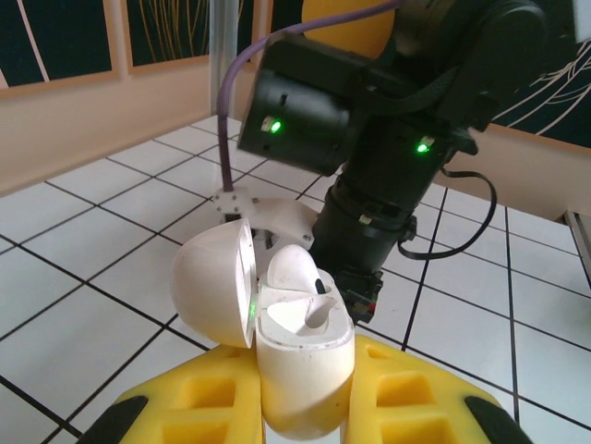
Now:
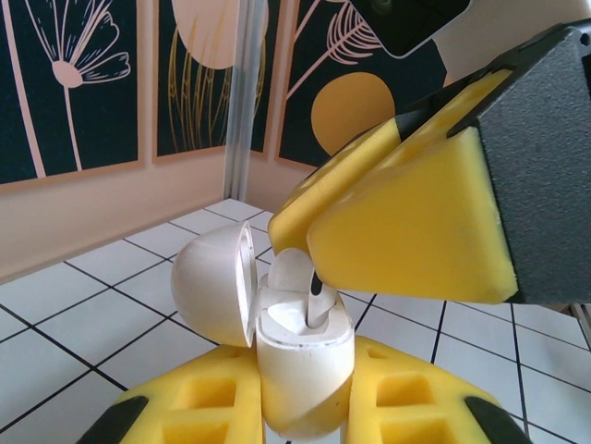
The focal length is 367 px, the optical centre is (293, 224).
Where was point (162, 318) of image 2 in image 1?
[153, 234]
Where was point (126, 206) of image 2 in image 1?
[106, 123]
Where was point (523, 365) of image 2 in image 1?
[513, 271]
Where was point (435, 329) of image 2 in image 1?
[429, 239]
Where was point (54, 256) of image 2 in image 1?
[35, 177]
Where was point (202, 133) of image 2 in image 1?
[182, 39]
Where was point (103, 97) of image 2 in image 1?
out of view
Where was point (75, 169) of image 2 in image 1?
[41, 80]
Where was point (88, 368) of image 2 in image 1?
[79, 283]
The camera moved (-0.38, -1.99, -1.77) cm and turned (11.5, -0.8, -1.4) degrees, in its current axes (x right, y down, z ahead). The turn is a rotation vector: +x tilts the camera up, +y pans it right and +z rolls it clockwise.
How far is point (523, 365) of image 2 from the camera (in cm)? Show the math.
In image 1: (513, 271)
Lens distortion: small
With the camera's turn undone = (513, 271) rotated by (-11.5, 0.8, 1.4) degrees = (529, 356)
Disparity in y = 356 − 365 = -9 px, too small to triangulate
Estimated depth ≈ 46.3 cm
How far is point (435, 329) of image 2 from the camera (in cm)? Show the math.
In image 1: (429, 239)
Lens distortion: small
With the camera's turn undone = (429, 239) rotated by (-11.5, 0.8, 1.4) degrees = (438, 318)
Disparity in y = 318 − 329 = -11 px
Pixels from centre = 318 − 224 = 94 px
Depth = (focal length × move down − pixels from centre × move ahead) / disparity = (367 × (-1.99) − 94 × (-1.77)) / (-11) = (-730.33 − (-166.38)) / (-11) = -563.95 / (-11) = 51.3 cm
